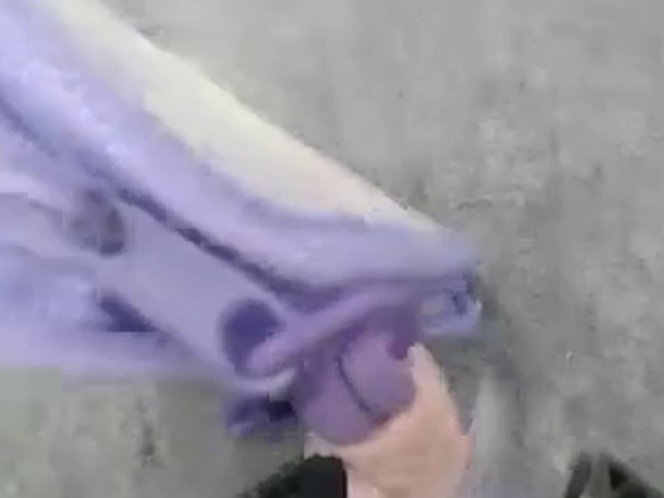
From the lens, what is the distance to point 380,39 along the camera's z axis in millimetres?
330

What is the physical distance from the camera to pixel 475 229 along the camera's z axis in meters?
0.285

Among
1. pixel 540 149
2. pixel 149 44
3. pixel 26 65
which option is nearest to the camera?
pixel 26 65

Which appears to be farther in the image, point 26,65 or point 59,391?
point 59,391

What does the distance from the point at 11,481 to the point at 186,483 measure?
4.6 cm

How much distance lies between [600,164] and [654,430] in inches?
3.41

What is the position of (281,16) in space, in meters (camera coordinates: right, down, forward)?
(-0.017, -0.080, 0.342)

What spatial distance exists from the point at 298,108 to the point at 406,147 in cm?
3.9

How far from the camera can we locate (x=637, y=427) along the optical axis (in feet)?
0.808

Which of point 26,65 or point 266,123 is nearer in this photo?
point 26,65

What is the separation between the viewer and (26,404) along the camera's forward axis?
27.4cm

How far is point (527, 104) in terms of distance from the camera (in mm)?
308

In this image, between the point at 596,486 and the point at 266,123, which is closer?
the point at 596,486

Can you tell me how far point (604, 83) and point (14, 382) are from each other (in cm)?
19.9

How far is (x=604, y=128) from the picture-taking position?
0.299 meters

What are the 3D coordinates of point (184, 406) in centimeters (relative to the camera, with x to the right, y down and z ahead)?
(-4.0, 4.3, 26.7)

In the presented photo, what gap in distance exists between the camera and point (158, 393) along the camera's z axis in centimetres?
27.0

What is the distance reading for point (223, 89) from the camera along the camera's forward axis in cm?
32.7

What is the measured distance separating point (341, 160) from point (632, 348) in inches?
4.20

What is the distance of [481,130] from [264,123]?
0.069 meters

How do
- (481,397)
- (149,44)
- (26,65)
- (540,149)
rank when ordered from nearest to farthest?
1. (26,65)
2. (481,397)
3. (540,149)
4. (149,44)

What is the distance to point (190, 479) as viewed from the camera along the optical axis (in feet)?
0.838

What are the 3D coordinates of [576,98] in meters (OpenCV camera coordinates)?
(0.078, -0.048, 0.307)
